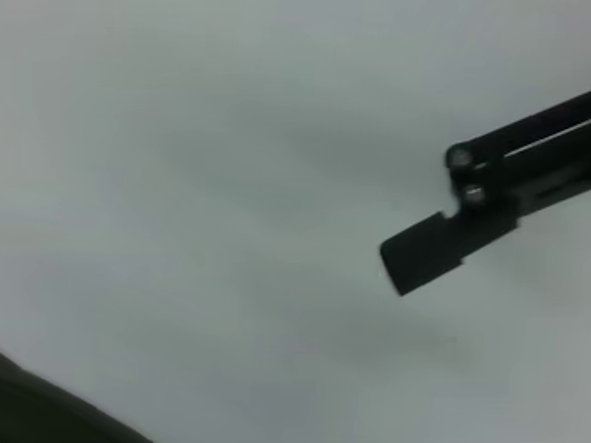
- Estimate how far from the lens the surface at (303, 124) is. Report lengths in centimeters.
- 40.0 centimeters
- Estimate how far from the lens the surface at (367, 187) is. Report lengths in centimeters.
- 39.1 centimeters
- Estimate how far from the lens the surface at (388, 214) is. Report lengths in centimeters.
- 38.7 centimeters
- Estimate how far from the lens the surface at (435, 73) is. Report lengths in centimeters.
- 43.1 centimeters
